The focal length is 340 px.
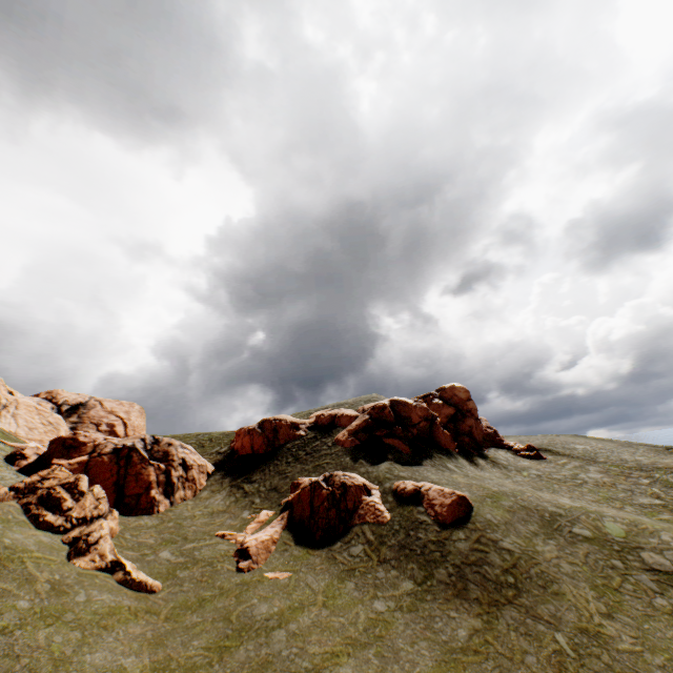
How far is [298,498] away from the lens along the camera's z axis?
24156mm

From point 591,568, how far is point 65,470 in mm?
31054

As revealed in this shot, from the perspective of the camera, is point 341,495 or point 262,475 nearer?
point 341,495

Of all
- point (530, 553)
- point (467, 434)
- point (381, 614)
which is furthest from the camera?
point (467, 434)

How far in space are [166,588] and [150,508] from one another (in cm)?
988

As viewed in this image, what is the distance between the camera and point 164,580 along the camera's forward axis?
1720cm

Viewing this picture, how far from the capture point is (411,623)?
580 inches

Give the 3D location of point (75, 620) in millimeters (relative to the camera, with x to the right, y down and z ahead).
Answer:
(-10223, 11128, 13164)

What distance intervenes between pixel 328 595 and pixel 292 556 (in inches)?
150

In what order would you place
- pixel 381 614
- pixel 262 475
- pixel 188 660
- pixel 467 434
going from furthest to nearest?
pixel 467 434 → pixel 262 475 → pixel 381 614 → pixel 188 660

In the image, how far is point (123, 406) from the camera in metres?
59.4

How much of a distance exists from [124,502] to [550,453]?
60396mm

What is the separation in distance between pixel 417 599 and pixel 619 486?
2608 cm

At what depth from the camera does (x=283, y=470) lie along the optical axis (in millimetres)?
30047

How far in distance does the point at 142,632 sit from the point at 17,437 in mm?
36574

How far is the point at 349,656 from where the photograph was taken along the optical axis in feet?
42.9

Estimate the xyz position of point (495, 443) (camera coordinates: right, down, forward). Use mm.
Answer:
(19293, 12925, 40750)

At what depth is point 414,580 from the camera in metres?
17.1

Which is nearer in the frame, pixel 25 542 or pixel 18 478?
pixel 25 542

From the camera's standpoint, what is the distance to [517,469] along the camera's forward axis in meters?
33.7

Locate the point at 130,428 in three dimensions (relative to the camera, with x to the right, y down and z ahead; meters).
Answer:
(-34.25, 15.33, 56.06)

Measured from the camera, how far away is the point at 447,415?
39688 millimetres

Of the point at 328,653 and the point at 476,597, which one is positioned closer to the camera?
the point at 328,653
